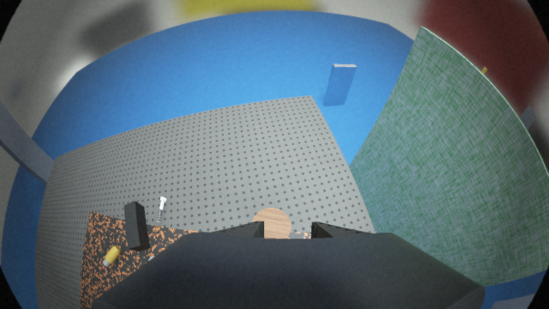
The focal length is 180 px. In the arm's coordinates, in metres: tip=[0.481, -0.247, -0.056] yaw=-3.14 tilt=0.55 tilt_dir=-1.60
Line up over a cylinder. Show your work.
Cylinder: pixel (274, 222)
Where the gripper would land: (286, 234)
Error right in the picture ≈ -0.012 m
Error up in the picture ≈ 0.012 m
Picture right, in the arm's axes = (cos(yaw), sin(yaw)) = (cos(-3.14), sin(-3.14)) = (-1.000, -0.002)
Picture up, in the arm's axes = (-sin(yaw), cos(yaw)) = (0.002, -1.000)
Move = error right × picture right + error up × picture up = -0.012 × (-1.000, -0.002) + 0.012 × (0.002, -1.000) = (0.012, -0.012) m
New position = tip + move = (0.481, -0.247) + (0.012, -0.012) = (0.493, -0.259) m
Distance to move = √(0.012² + (-0.012)²) = 0.017 m
Lined up before the move (within 0.02 m)? 0.017 < 0.02, so yes
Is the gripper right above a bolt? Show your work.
Bolt: pixel (161, 207)
Where the gripper would land: (286, 234)
Error right in the picture ≈ -0.183 m
Error up in the picture ≈ 0.028 m
Picture right, in the arm's axes = (cos(yaw), sin(yaw)) = (cos(-3.14), sin(-3.14)) = (-1.000, -0.002)
Picture up, in the arm's axes = (-sin(yaw), cos(yaw)) = (0.002, -1.000)
Move = error right × picture right + error up × picture up = -0.183 × (-1.000, -0.002) + 0.028 × (0.002, -1.000) = (0.183, -0.028) m
New position = tip + move = (0.481, -0.247) + (0.183, -0.028) = (0.664, -0.275) m
Distance to move = √(0.183² + (-0.028)²) = 0.185 m
Lined up (within 0.02 m)? 0.185 ≥ 0.02, so no
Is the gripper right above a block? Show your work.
Block: pixel (135, 227)
Where the gripper would land: (286, 234)
Error right in the picture ≈ -0.208 m
Error up in the picture ≈ -0.014 m, ignoring height (the point only appears above the landing spot because of the viewpoint)
Picture right, in the arm's axes = (cos(yaw), sin(yaw)) = (cos(-3.14), sin(-3.14)) = (-1.000, -0.002)
Picture up, in the arm's axes = (-sin(yaw), cos(yaw)) = (0.002, -1.000)
Move = error right × picture right + error up × picture up = -0.208 × (-1.000, -0.002) + (-0.014) × (0.002, -1.000) = (0.208, 0.014) m
New position = tip + move = (0.481, -0.247) + (0.208, 0.014) = (0.689, -0.233) m
Distance to move = √(0.208² + 0.014²) = 0.208 m
Lined up (within 0.02 m)? 0.208 ≥ 0.02, so no
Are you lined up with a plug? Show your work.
Plug: pixel (111, 256)
Where the gripper would land: (286, 234)
Error right in the picture ≈ -0.258 m
Error up in the picture ≈ -0.073 m
Picture right, in the arm's axes = (cos(yaw), sin(yaw)) = (cos(-3.14), sin(-3.14)) = (-1.000, -0.002)
Picture up, in the arm's axes = (-sin(yaw), cos(yaw)) = (0.002, -1.000)
Move = error right × picture right + error up × picture up = -0.258 × (-1.000, -0.002) + (-0.073) × (0.002, -1.000) = (0.258, 0.074) m
New position = tip + move = (0.481, -0.247) + (0.258, 0.074) = (0.739, -0.173) m
Distance to move = √(0.258² + 0.074²) = 0.268 m
Lined up (within 0.02 m)? 0.268 ≥ 0.02, so no
